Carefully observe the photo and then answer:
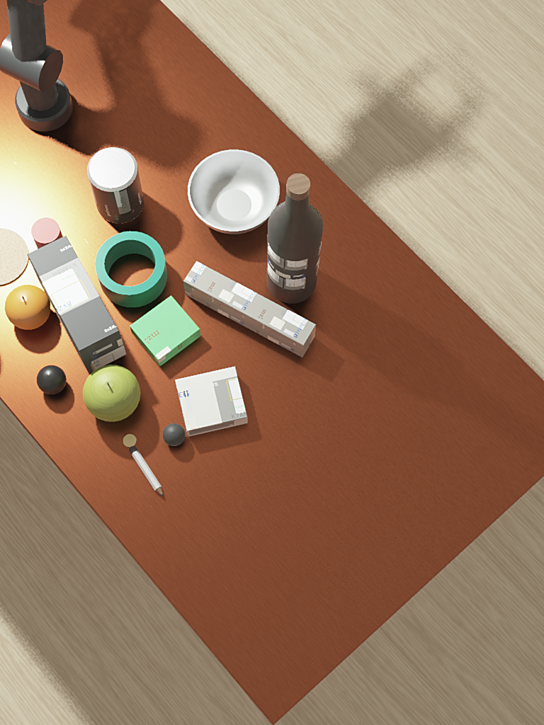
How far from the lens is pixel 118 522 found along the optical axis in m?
1.582

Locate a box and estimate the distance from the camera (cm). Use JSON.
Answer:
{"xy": [211, 401], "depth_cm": 161.3}

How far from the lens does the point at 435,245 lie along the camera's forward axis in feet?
8.536

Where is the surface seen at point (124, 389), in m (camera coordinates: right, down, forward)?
(-0.207, 0.037, 1.575)

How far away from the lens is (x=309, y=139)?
269.3 centimetres

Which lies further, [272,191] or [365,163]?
[365,163]

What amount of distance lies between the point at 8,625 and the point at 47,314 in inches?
35.90

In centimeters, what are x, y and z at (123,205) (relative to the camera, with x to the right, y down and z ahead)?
(-22.2, -23.5, 168.6)

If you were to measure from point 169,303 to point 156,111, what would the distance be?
0.349m

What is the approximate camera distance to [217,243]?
1.731 meters

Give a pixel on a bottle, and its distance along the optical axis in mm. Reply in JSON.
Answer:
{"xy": [294, 243], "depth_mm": 1516}

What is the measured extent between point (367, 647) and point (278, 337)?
91.2 cm

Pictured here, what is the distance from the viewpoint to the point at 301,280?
1.624 meters

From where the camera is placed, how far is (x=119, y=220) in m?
1.727

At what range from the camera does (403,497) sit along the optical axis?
5.246 ft

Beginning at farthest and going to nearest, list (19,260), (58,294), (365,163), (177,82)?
1. (365,163)
2. (177,82)
3. (19,260)
4. (58,294)

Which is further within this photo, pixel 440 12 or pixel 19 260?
pixel 440 12

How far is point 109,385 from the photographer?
1.571 m

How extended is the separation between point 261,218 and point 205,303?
6.36 inches
